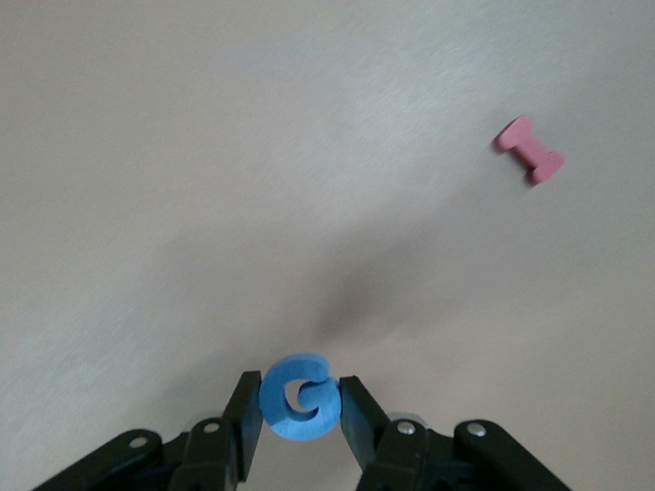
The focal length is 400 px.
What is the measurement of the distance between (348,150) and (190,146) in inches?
2.94

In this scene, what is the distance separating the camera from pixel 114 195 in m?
0.19

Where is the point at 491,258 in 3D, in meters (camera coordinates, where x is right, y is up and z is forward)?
(0.081, -0.006, 0.197)

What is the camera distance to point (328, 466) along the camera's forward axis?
8.07 inches

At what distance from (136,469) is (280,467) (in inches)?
4.77

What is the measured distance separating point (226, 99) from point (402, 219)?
10.1cm

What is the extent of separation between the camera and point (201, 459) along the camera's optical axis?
0.10 meters

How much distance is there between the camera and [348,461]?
205 mm

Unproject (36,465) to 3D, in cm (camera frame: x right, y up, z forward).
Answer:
(-15.0, -11.2, 20.1)

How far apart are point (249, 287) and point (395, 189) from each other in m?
0.09

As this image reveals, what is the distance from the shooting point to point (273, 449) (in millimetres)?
203

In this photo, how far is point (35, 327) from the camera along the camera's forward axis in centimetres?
19.3

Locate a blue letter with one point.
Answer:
(298,397)

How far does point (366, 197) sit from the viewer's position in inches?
7.54

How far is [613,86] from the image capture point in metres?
0.19
